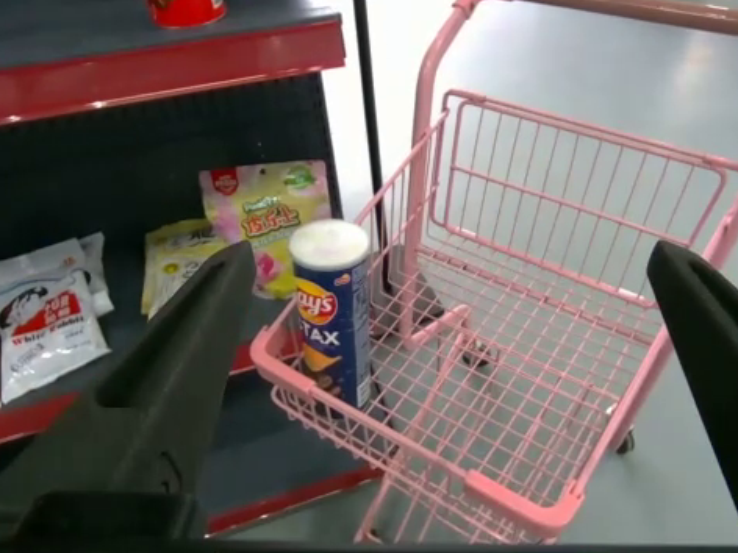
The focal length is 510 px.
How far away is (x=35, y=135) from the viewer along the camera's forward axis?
786 millimetres

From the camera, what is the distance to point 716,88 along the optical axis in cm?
231.5

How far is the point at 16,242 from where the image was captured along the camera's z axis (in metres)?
0.88

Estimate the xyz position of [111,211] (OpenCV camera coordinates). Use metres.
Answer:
(-0.429, -0.108, 0.892)

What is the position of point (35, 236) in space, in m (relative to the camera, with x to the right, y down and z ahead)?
(-0.547, -0.066, 0.886)

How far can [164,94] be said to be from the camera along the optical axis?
46.5 cm

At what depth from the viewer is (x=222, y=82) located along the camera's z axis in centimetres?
47.1

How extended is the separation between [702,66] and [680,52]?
156 mm

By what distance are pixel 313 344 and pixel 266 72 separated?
0.827 ft

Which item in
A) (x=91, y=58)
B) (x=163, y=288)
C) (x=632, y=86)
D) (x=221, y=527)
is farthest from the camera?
(x=632, y=86)

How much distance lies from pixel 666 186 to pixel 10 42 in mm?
1902

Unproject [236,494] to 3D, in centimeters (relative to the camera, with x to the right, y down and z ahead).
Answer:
(-25.7, 42.8, 102.6)

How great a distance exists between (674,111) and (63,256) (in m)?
2.42

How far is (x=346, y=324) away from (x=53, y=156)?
24.59 inches

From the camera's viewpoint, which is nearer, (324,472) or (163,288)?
(163,288)

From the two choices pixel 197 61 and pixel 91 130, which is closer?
pixel 197 61

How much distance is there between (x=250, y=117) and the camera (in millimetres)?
852

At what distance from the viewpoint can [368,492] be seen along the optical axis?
1080 mm

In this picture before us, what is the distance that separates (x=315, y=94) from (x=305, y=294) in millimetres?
524

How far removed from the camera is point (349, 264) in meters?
0.41

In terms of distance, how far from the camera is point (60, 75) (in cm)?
44.6

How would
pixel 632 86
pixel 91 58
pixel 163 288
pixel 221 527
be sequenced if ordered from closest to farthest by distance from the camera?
pixel 91 58, pixel 163 288, pixel 221 527, pixel 632 86

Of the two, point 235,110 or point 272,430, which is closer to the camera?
point 235,110
